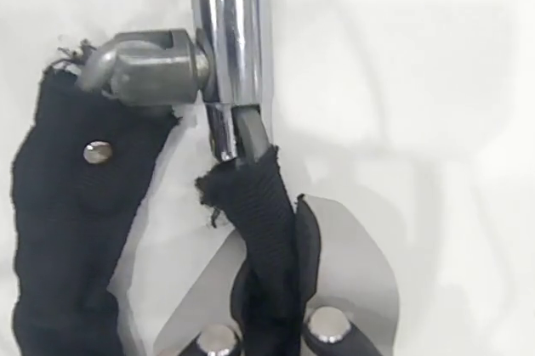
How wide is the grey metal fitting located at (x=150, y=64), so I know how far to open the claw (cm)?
~1.6 centimeters.
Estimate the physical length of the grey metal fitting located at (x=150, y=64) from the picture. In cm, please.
~3.0 centimeters.
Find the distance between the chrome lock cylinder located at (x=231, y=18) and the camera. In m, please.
~0.086 meters.
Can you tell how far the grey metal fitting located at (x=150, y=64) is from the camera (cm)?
~8.8 centimeters.
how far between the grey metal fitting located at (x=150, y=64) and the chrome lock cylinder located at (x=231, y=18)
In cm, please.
~2.0 centimeters.
